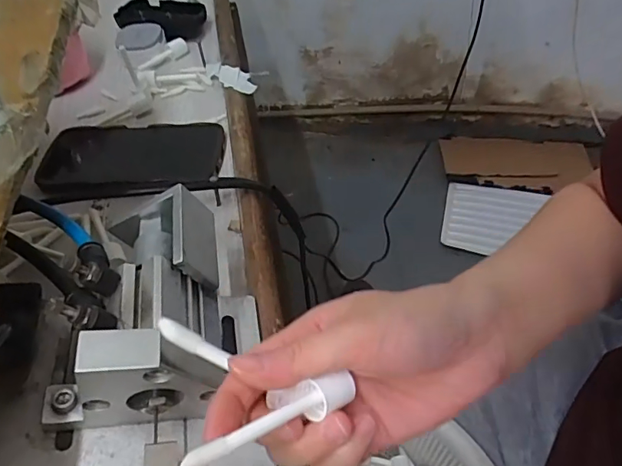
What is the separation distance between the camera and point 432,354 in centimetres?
21.0

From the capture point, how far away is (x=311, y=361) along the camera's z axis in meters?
0.204

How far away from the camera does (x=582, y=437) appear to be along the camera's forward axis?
1.129 ft

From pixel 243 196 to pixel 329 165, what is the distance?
3.911 ft

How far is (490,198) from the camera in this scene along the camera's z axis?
138.3 centimetres

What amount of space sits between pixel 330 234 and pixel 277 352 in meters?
1.162

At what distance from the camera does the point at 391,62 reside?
1410 mm

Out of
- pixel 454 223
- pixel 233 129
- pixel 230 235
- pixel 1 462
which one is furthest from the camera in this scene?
pixel 454 223

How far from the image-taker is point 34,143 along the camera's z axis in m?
0.260

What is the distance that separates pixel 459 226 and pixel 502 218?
127 millimetres

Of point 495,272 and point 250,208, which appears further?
point 250,208

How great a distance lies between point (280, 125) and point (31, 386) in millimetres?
1401

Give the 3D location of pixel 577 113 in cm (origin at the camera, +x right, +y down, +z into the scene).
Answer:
(78.4, -35.1, 143.5)

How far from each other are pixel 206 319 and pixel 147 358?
0.054 meters

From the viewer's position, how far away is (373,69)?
4.704 feet

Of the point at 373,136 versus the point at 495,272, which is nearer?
the point at 495,272

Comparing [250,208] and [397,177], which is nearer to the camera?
[250,208]

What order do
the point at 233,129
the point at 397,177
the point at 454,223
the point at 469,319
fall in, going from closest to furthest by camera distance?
the point at 469,319 → the point at 233,129 → the point at 454,223 → the point at 397,177

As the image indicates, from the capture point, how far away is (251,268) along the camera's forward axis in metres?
0.369

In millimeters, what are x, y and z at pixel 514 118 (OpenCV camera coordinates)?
(618, -349, 1481)

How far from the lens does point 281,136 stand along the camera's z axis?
1.555 meters

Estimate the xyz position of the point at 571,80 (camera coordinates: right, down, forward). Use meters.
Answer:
(0.732, -0.428, 1.368)

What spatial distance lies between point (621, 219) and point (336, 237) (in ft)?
3.463
